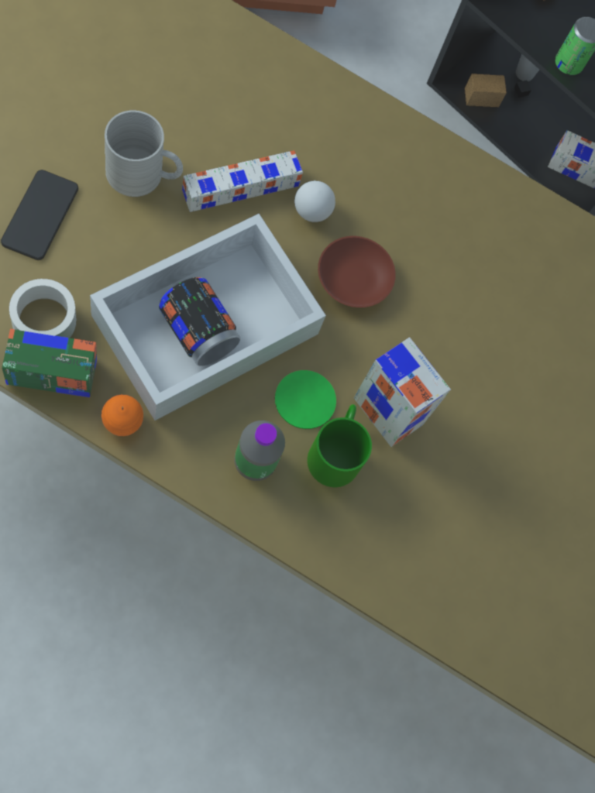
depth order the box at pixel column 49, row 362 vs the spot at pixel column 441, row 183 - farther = spot at pixel column 441, row 183
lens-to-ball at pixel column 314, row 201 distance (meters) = 1.84
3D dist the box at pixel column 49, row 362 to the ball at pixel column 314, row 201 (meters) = 0.50
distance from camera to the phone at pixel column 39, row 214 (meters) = 1.82
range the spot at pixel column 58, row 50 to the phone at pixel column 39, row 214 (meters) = 0.32
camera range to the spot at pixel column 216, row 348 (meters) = 1.73
